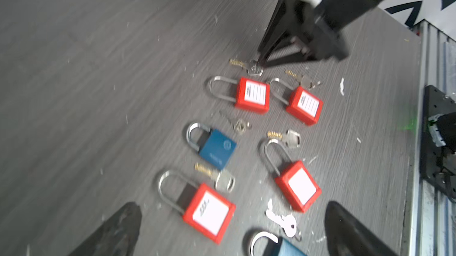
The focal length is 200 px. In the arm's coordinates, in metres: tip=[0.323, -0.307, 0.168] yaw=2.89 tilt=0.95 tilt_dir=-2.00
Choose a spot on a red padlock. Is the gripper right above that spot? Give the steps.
Red padlock: pixel (208, 213)
Spot straight below the gripper: (196, 210)
Error right in the picture ≈ 0.013 m
Error up in the picture ≈ -0.003 m
Picture right, in the arm's axes = (cos(yaw), sin(yaw)) = (cos(2.89), sin(2.89)) = (-0.969, 0.249)
Picture up, in the arm's axes = (-sin(yaw), cos(yaw)) = (-0.249, -0.969)
Move = error right · picture right + error up · picture up = 0.013 · (-0.969, 0.249) + (-0.003) · (-0.249, -0.969) = (-0.012, 0.006) m
Goal = tip + move = (0.323, -0.307) + (-0.012, 0.006) = (0.311, -0.301) m
Length of the move = √((-0.012)² + 0.006²) = 0.013 m
Lined up (within 0.02 m)? 0.013 < 0.02, so yes
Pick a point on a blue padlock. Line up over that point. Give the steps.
Blue padlock: pixel (217, 150)
Spot straight below the gripper: (196, 210)
Error right in the picture ≈ 0.022 m
Error up in the picture ≈ 0.062 m
Picture right, in the arm's axes = (cos(yaw), sin(yaw)) = (cos(2.89), sin(2.89)) = (-0.969, 0.249)
Picture up, in the arm's axes = (-sin(yaw), cos(yaw)) = (-0.249, -0.969)
Move = error right · picture right + error up · picture up = 0.022 · (-0.969, 0.249) + 0.062 · (-0.249, -0.969) = (-0.037, -0.055) m
Goal = tip + move = (0.323, -0.307) + (-0.037, -0.055) = (0.286, -0.362) m
Length of the move = √((-0.037)² + (-0.055)²) = 0.066 m
Lined up before the move (within 0.02 m)? 0.066 ≥ 0.02, so no
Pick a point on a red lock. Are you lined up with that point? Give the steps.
Red lock: pixel (300, 188)
Spot straight below the gripper: (196, 210)
Error right in the picture ≈ 0.126 m
Error up in the picture ≈ 0.022 m
Picture right, in the arm's axes = (cos(yaw), sin(yaw)) = (cos(2.89), sin(2.89)) = (-0.969, 0.249)
Picture up, in the arm's axes = (-sin(yaw), cos(yaw)) = (-0.249, -0.969)
Move = error right · picture right + error up · picture up = 0.126 · (-0.969, 0.249) + 0.022 · (-0.249, -0.969) = (-0.128, 0.010) m
Goal = tip + move = (0.323, -0.307) + (-0.128, 0.010) = (0.195, -0.297) m
Length of the move = √((-0.128)² + 0.010²) = 0.128 m
Lined up (within 0.02 m)? 0.128 ≥ 0.02, so no
